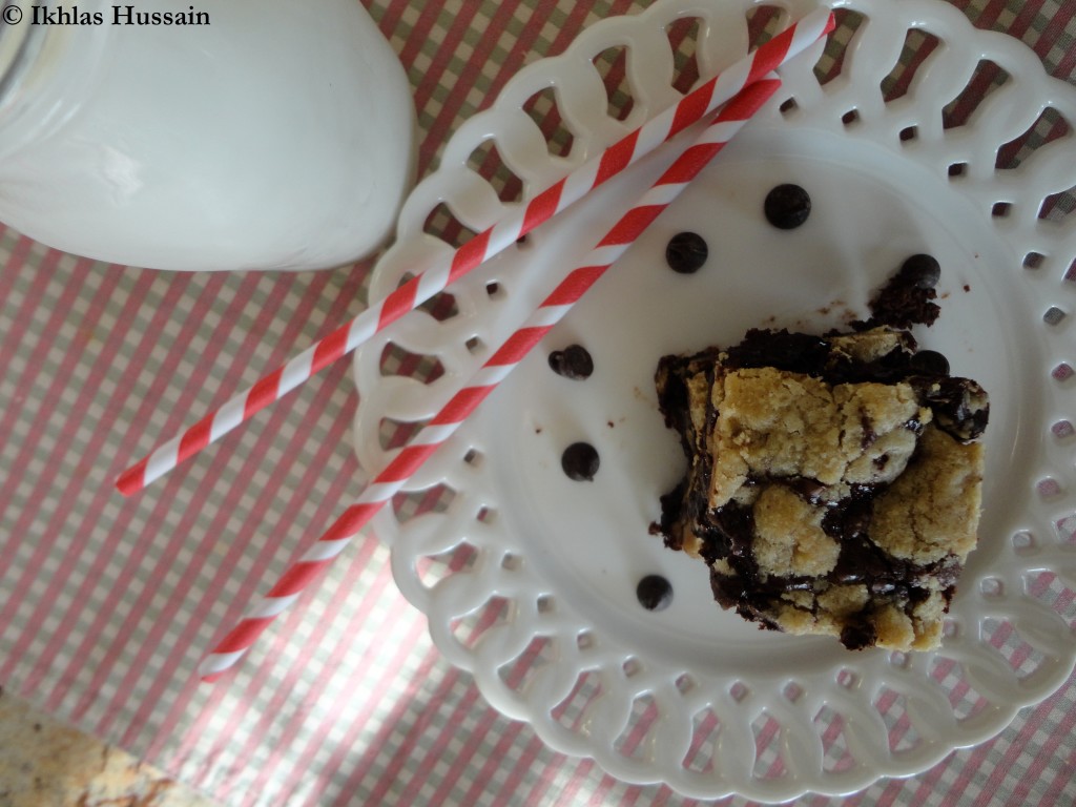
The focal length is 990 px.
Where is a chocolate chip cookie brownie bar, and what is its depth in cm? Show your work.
Location: (827, 479)
Opposite edges: (699, 353), (950, 598)
Size in pixels = √((950 - 699)² + (598 - 353)²) = 351 px
Actual size ≈ 7.6 cm
Distance = focal length · actual size / size in pixels = 990 · 7.6 / 351 = 21.4 cm
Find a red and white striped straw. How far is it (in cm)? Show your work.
Location: (476, 251)
Opposite edges: (121, 488), (831, 14)
Size in pixels = √((831 - 121)² + (488 - 14)²) = 854 px
Actual size ≈ 19.4 cm
Distance = focal length · actual size / size in pixels = 990 · 19.4 / 854 = 22.5 cm
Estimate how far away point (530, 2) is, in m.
0.245
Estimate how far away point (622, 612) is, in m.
0.255
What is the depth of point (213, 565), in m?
0.267
